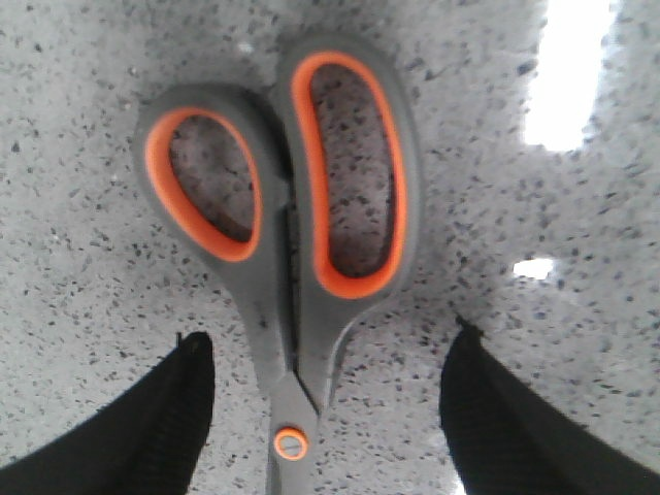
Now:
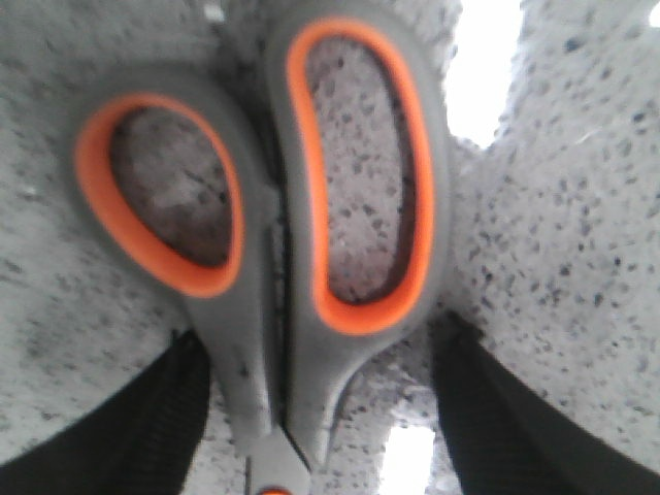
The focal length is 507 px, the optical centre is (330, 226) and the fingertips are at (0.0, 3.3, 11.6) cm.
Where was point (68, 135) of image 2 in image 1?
[140, 136]
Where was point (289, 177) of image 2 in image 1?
[295, 171]
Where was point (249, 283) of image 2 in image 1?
[266, 252]
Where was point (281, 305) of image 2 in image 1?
[295, 275]
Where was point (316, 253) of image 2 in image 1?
[316, 230]
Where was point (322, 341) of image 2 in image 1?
[322, 303]
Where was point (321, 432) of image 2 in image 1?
[324, 379]
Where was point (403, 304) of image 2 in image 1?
[385, 275]
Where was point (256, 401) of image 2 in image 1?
[273, 348]
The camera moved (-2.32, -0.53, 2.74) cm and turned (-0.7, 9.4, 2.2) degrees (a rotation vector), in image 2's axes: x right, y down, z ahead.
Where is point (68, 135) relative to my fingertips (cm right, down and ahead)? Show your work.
Same point in image 1: (140, 136)
Lens distortion: small
Without the rotation = (140, 136) rotated by (0.7, -9.4, -2.2) degrees = (34, 132)
Shift in x = 34 - 68 = -34 px
Pixels from centre = 34 - 330 = -296 px
Depth = (focal length × move right - pixels from centre × move ahead) / shift = (507 × (-2.32) - (-296) × 2.74) / (-34) = (-1176.24 - (-811.04)) / (-34) = -365.2 / (-34) = 10.7 cm
Right of the camera = (x - centre x) × depth / focal length = (68 - 330) × 10.7 / 507 = -5.5 cm
Down from the camera = (y - centre y) × depth / focal length = (135 - 226) × 10.7 / 507 = -1.9 cm
Offset = (right, down, depth) - fingertips = (-5.5, -1.9, 10.7) - (0.0, 3.3, 11.6) = (-5.5, -5.2, -0.9) cm
Between the fingers? no
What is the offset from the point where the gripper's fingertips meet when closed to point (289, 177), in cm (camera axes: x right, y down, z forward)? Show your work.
Same point in image 1: (295, 171)
Lens distortion: small
Without the rotation = (295, 171) rotated by (0.7, -9.4, -2.2) degrees = (207, 166)
Shift in x = 207 - 289 = -82 px
Pixels from centre = 207 - 330 = -123 px
Depth = (focal length × move right - pixels from centre × move ahead) / shift = (507 × (-2.32) - (-123) × 2.74) / (-82) = (-1176.24 - (-337.02)) / (-82) = -839.22 / (-82) = 10.2 cm
Right of the camera = (x - centre x) × depth / focal length = (289 - 330) × 10.2 / 507 = -0.8 cm
Down from the camera = (y - centre y) × depth / focal length = (177 - 226) × 10.2 / 507 = -1.0 cm
Offset = (right, down, depth) - fingertips = (-0.8, -1.0, 10.2) - (0.0, 3.3, 11.6) = (-0.8, -4.3, -1.4) cm
Between the fingers? no
